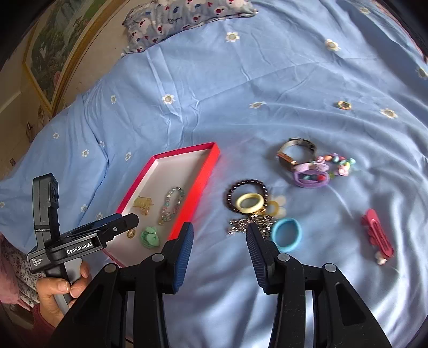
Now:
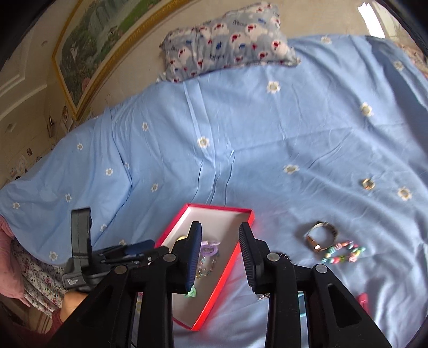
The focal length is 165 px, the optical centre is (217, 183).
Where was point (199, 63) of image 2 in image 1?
[159, 29]
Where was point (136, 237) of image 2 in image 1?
[110, 205]
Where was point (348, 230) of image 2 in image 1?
[328, 142]
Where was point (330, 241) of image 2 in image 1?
[308, 156]
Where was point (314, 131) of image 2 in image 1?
[278, 69]
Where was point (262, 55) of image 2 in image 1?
[218, 10]
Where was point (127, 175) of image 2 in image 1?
[103, 152]
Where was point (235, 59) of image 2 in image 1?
[193, 18]
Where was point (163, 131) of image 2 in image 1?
[130, 99]
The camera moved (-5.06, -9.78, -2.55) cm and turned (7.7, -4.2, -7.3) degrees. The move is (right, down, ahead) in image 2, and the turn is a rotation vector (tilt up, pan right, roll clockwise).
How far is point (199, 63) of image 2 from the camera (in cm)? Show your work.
In image 1: (159, 29)
Lens distortion: too large to triangulate
Depth by eye: about 50.0 cm
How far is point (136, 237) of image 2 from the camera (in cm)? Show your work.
In image 1: (110, 205)
Lens distortion: too large to triangulate
Depth by eye: about 52.1 cm
